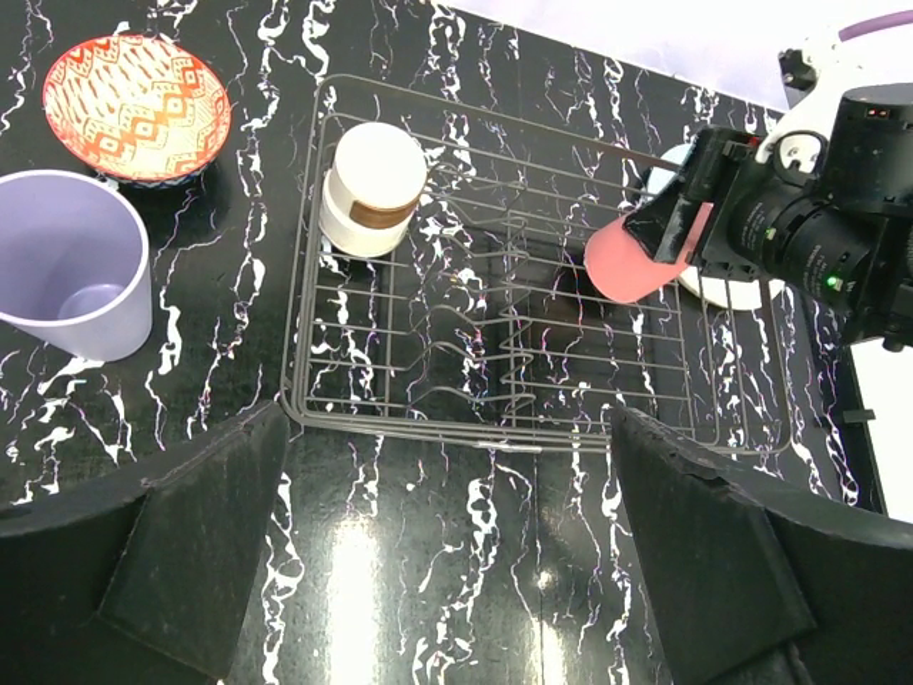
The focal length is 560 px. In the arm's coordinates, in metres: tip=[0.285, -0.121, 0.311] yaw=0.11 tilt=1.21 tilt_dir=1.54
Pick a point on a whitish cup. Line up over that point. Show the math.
Whitish cup: pixel (374, 186)
Going straight down, the gripper lands at: (310, 489)
Offset right in the image ≈ 0.011 m
Offset up in the image ≈ 0.196 m
Image right, in the arm's axes = (cos(yaw), sin(yaw)) = (cos(0.11), sin(0.11)) = (0.994, 0.110)
Image up, in the arm's axes = (-sin(yaw), cos(yaw)) = (-0.110, 0.994)
Move = offset right × image right + offset up × image up = 0.011 × (0.994, 0.110) + 0.196 × (-0.110, 0.994) = (-0.011, 0.196) m
New position = tip + move = (0.285, -0.121) + (-0.011, 0.196) = (0.274, 0.075) m
Length of the move = √((-0.011)² + 0.196²) = 0.196 m
Lined up before the move (within 0.02 m)? 0.196 ≥ 0.02, so no
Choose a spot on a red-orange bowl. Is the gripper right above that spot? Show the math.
Red-orange bowl: pixel (136, 107)
Going straight down, the gripper lands at: (310, 489)
Offset right in the image ≈ -0.164 m
Offset up in the image ≈ 0.282 m
Image right, in the arm's axes = (cos(yaw), sin(yaw)) = (cos(0.11), sin(0.11)) = (0.994, 0.110)
Image up, in the arm's axes = (-sin(yaw), cos(yaw)) = (-0.110, 0.994)
Move = offset right × image right + offset up × image up = -0.164 × (0.994, 0.110) + 0.282 × (-0.110, 0.994) = (-0.194, 0.262) m
New position = tip + move = (0.285, -0.121) + (-0.194, 0.262) = (0.091, 0.141) m
Length of the move = √((-0.194)² + 0.262²) = 0.326 m
Lined up (within 0.02 m)? 0.326 ≥ 0.02, so no
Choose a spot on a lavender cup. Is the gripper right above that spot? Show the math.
Lavender cup: pixel (64, 264)
Going straight down, the gripper lands at: (310, 489)
Offset right in the image ≈ -0.176 m
Offset up in the image ≈ 0.133 m
Image right, in the arm's axes = (cos(yaw), sin(yaw)) = (cos(0.11), sin(0.11)) = (0.994, 0.110)
Image up, in the arm's axes = (-sin(yaw), cos(yaw)) = (-0.110, 0.994)
Move = offset right × image right + offset up × image up = -0.176 × (0.994, 0.110) + 0.133 × (-0.110, 0.994) = (-0.190, 0.113) m
New position = tip + move = (0.285, -0.121) + (-0.190, 0.113) = (0.095, -0.008) m
Length of the move = √((-0.190)² + 0.113²) = 0.221 m
Lined up (within 0.02 m)? 0.221 ≥ 0.02, so no
